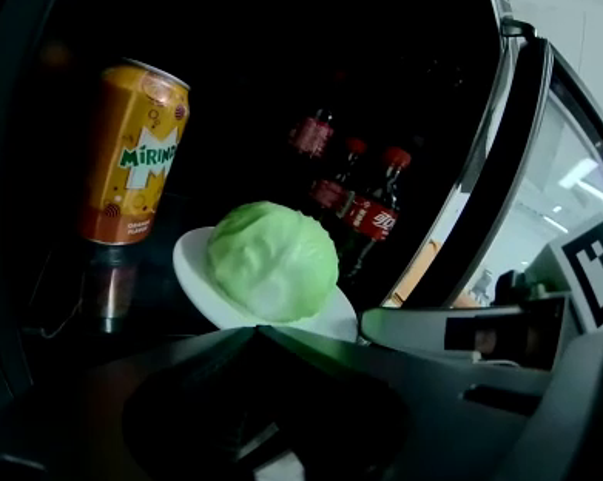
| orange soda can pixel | (130, 158) |
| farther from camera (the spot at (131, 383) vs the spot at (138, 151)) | the spot at (138, 151) |
